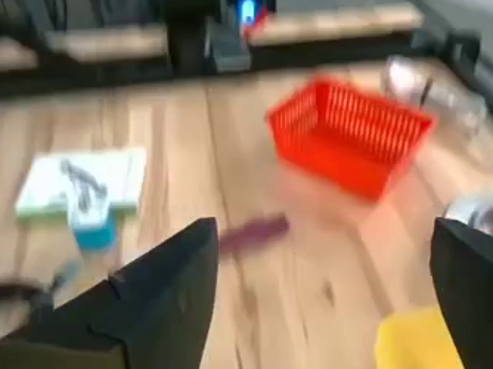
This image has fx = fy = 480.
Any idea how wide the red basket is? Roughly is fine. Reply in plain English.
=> Just about 152 mm.
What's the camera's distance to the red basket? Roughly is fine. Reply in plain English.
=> Looks like 569 mm.
